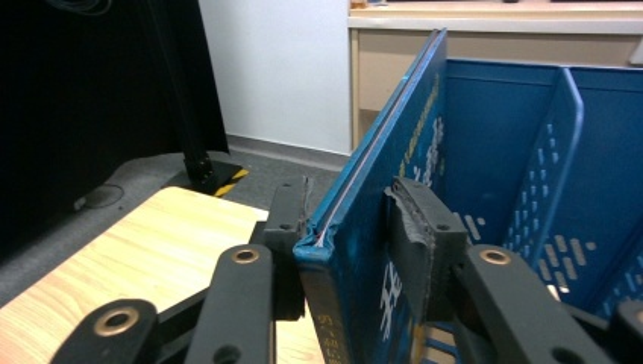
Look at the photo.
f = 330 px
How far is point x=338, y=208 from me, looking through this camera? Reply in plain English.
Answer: Point x=338, y=208 lies at roughly 7.6cm from the camera.
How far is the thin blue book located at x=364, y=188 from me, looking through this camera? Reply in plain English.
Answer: The thin blue book located at x=364, y=188 lies at roughly 8.3cm from the camera.
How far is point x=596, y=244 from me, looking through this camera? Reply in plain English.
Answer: Point x=596, y=244 lies at roughly 26.1cm from the camera.
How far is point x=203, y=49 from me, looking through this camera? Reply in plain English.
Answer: Point x=203, y=49 lies at roughly 132.4cm from the camera.
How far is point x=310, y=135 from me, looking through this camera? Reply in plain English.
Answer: Point x=310, y=135 lies at roughly 169.0cm from the camera.
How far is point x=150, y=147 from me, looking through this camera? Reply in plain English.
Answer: Point x=150, y=147 lies at roughly 165.9cm from the camera.
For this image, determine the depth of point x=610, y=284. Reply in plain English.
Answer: Measured from the camera, point x=610, y=284 is 26.0cm away.
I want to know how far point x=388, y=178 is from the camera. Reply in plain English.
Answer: Point x=388, y=178 appears at a camera distance of 10.4cm.
